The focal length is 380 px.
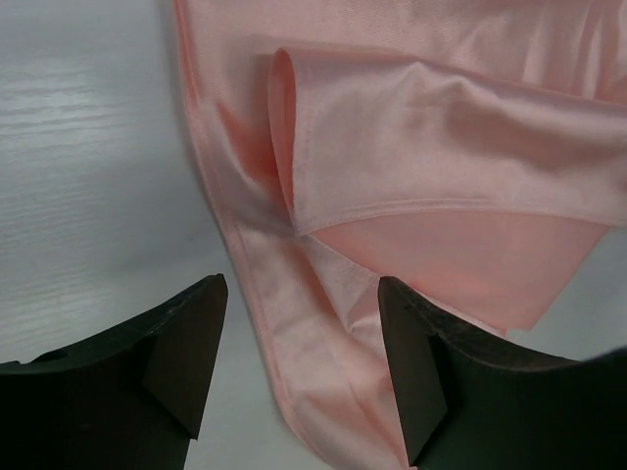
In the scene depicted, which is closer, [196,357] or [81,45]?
[196,357]

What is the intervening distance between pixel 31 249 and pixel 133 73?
83 mm

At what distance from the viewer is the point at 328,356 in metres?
0.23

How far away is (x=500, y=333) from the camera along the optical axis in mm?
286

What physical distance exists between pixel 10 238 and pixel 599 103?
1.117 ft

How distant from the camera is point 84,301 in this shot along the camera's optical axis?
170 millimetres

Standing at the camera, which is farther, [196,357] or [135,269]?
[135,269]

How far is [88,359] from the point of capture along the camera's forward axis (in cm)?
7.2

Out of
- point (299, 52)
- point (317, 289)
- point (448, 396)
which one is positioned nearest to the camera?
point (448, 396)

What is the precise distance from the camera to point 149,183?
0.17 meters

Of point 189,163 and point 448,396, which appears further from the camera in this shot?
point 189,163

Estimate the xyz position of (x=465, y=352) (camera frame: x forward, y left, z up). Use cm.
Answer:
(7.3, -2.9, -2.1)

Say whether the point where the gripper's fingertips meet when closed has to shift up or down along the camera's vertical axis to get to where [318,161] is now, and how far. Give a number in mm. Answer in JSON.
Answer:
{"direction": "up", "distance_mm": 56}

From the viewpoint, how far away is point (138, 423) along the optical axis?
0.255 ft

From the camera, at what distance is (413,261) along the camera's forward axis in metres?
0.23

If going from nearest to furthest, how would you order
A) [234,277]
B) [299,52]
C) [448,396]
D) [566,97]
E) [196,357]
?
[448,396] < [196,357] < [299,52] < [234,277] < [566,97]

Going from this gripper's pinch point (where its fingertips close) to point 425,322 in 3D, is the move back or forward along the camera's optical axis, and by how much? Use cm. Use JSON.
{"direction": "back", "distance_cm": 5.6}

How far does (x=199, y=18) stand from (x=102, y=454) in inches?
6.06

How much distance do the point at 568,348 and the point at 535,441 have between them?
0.35 metres

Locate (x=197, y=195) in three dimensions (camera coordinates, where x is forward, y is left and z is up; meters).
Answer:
(0.174, 0.054, 0.021)

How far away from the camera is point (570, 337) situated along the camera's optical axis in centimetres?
32.8

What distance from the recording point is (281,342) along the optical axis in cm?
21.5

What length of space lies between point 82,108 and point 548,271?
0.31 metres

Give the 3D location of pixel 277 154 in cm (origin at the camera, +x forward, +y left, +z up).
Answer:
(17.7, 1.8, 4.0)

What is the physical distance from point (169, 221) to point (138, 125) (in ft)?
0.14

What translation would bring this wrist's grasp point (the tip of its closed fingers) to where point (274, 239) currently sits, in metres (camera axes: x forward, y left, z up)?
(0.044, 0.015, 0.017)

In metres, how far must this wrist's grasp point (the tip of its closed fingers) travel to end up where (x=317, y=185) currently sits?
0.06
